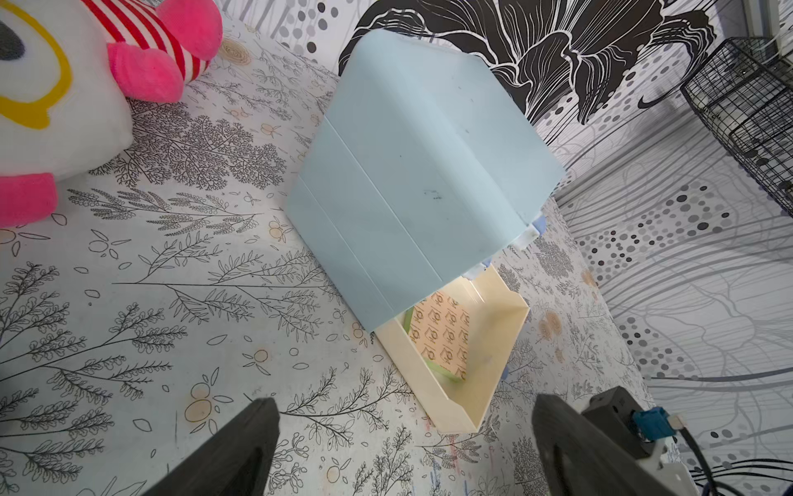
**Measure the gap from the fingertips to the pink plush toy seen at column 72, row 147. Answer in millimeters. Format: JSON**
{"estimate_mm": 205}

